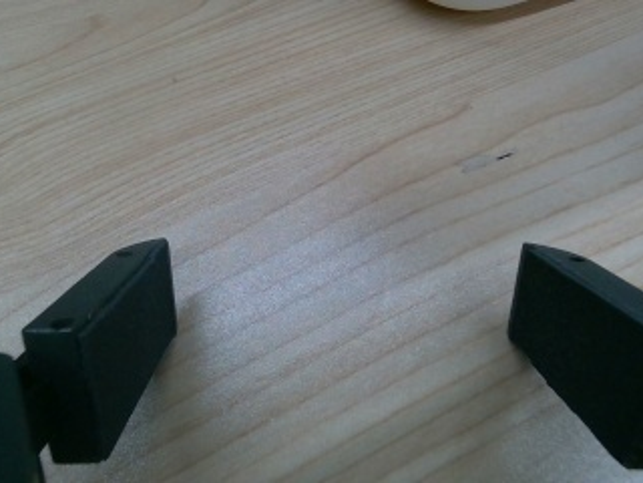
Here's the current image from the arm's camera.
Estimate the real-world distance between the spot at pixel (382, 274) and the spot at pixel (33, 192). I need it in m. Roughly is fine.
About 0.10m.
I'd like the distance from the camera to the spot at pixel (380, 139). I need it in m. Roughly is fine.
About 0.13m.
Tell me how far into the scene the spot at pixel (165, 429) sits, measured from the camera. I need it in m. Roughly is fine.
About 0.09m.
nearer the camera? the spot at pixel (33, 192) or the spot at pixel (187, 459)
The spot at pixel (187, 459).
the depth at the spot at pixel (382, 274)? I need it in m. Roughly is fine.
About 0.11m.
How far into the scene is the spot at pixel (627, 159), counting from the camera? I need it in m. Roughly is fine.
About 0.13m.
